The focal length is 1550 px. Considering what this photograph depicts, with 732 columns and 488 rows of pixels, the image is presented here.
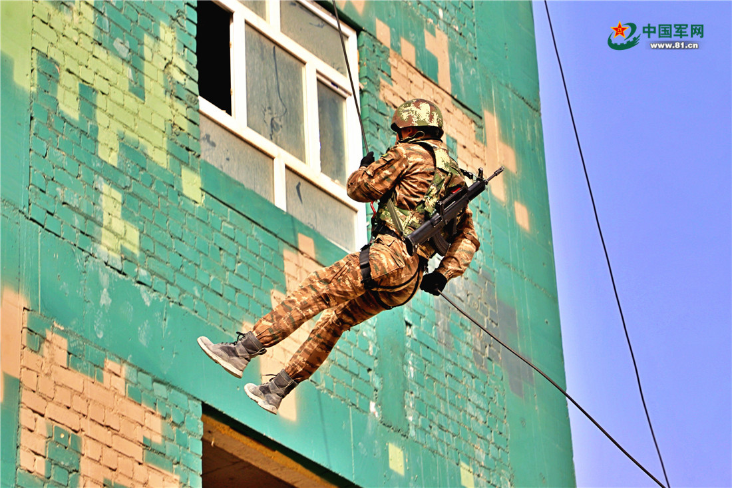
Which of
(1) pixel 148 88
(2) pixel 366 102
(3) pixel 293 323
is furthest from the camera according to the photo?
(2) pixel 366 102

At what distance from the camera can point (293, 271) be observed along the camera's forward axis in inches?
569

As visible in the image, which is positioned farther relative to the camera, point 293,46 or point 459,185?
point 293,46

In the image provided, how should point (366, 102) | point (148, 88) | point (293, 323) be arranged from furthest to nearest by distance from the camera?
point (366, 102)
point (148, 88)
point (293, 323)

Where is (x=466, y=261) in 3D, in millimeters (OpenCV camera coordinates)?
(790, 142, 12211)

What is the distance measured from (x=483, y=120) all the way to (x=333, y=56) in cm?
244

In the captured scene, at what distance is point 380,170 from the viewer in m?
11.6

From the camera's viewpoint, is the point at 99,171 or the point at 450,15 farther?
the point at 450,15

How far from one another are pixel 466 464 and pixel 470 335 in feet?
4.89

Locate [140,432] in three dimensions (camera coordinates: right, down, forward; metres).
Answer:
(-1.78, 1.49, 12.26)

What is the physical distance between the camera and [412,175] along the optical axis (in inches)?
462

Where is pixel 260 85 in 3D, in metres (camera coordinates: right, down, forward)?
(-1.04, -1.56, 15.27)

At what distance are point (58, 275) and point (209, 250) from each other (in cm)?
187

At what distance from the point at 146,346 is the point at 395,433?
128 inches

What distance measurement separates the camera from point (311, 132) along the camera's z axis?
1564cm

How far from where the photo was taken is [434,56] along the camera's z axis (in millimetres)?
17703

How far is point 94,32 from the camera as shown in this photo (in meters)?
13.4

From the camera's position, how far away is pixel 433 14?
58.9 ft

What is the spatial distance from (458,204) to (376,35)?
5451 mm

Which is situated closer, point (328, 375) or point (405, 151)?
point (405, 151)

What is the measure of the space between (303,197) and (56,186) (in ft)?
10.9

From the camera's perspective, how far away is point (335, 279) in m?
11.4

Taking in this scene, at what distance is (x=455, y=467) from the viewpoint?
15469 millimetres
